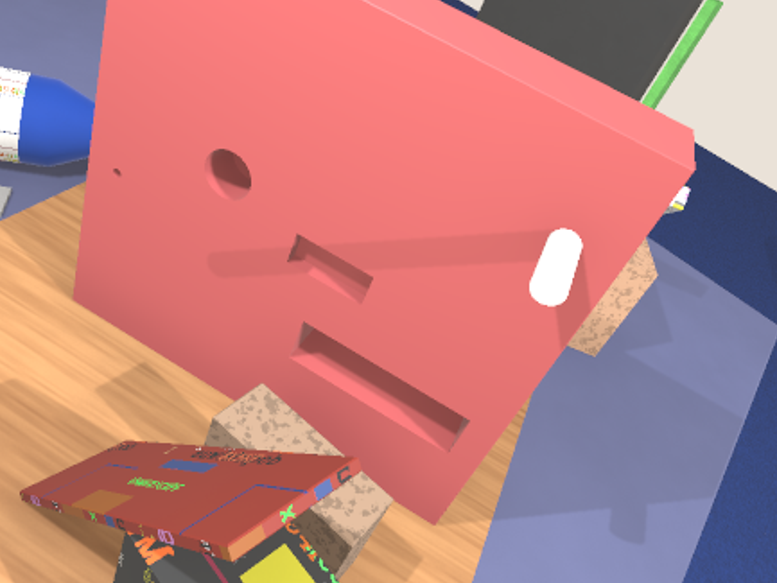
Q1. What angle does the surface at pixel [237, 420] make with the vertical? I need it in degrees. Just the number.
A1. 89

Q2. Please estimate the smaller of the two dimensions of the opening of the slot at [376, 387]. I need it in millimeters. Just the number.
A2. 24

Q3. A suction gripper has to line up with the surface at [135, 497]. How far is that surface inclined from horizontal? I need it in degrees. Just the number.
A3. 49

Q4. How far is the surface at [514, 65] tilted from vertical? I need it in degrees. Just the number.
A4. 89

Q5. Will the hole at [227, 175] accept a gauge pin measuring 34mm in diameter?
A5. No.

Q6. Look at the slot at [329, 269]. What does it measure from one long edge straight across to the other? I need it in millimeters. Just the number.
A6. 15

